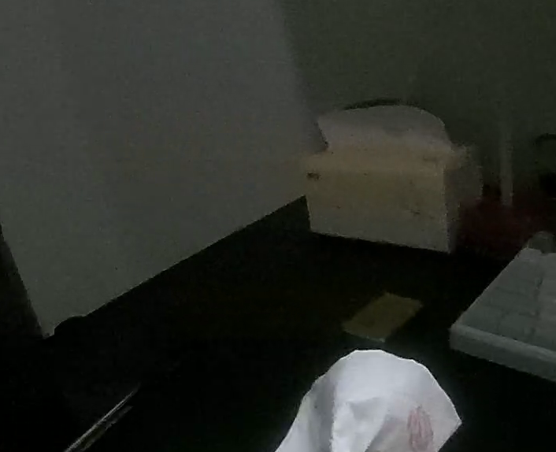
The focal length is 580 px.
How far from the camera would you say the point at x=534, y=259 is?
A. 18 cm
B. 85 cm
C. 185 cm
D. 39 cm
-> D.
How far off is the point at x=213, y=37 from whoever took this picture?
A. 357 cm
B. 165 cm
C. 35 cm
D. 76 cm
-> D.
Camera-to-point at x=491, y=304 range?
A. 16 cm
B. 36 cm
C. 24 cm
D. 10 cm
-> B.
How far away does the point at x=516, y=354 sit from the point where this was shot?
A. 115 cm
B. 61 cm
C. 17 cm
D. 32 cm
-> D.
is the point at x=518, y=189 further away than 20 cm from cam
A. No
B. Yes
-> B.
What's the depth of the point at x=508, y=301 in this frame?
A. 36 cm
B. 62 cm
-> A.
